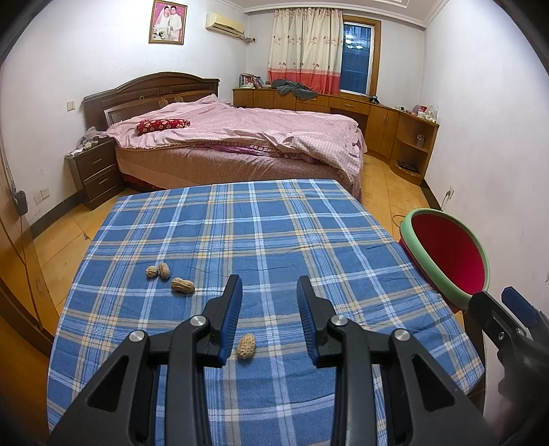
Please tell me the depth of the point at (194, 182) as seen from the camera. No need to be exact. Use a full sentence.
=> The point at (194, 182) lies at roughly 46 inches from the camera.
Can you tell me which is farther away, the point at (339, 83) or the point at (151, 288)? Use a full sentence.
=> From the camera's viewpoint, the farther of the point at (339, 83) and the point at (151, 288) is the point at (339, 83).
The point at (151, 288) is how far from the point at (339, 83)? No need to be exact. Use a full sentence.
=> The estimated distance from the point at (151, 288) to the point at (339, 83) is 146 inches.
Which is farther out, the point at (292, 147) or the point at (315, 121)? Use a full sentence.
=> Between the point at (315, 121) and the point at (292, 147), the one that lies farther from the camera is the point at (315, 121).
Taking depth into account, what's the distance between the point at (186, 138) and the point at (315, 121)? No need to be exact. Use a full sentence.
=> Measured point to point, the point at (186, 138) and the point at (315, 121) are 42 inches apart.
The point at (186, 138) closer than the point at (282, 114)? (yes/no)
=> yes
